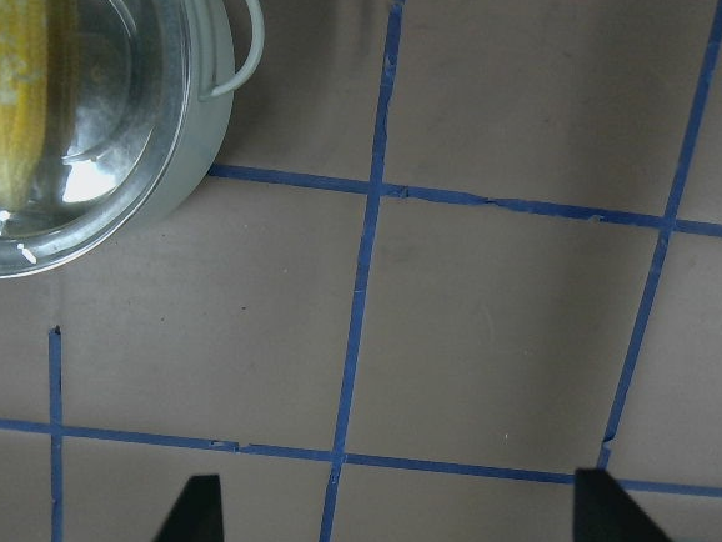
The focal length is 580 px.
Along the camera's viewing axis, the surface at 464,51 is 16.9 in out.
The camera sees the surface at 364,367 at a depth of 19.3 in.
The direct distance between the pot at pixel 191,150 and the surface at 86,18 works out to 4.6 in.
